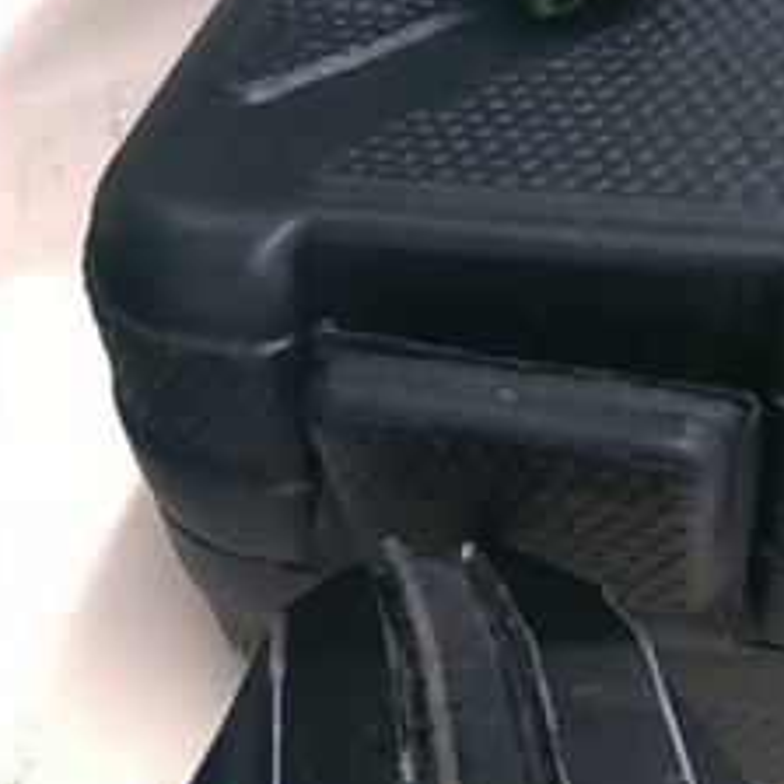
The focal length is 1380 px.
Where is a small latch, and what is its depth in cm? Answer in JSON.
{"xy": [533, 463], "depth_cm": 9.3}
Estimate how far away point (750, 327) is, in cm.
8.5
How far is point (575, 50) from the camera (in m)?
0.098
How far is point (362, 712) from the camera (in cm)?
6.9
